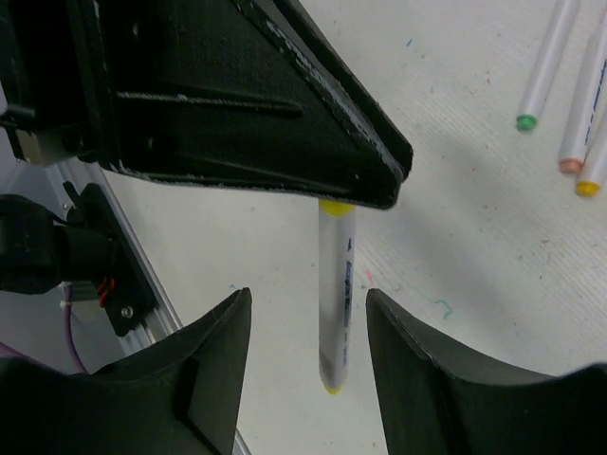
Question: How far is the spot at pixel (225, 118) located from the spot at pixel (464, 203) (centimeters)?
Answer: Straight line: 21.6 cm.

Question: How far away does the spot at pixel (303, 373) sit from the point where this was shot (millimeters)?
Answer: That's 325 mm.

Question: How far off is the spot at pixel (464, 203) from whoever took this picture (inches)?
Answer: 10.8 in, roughly.

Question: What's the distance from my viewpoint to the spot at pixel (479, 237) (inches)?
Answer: It's 10.5 in away.

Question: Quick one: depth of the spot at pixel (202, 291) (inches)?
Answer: Roughly 15.3 in from the viewpoint.

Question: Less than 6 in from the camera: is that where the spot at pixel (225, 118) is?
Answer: Yes.

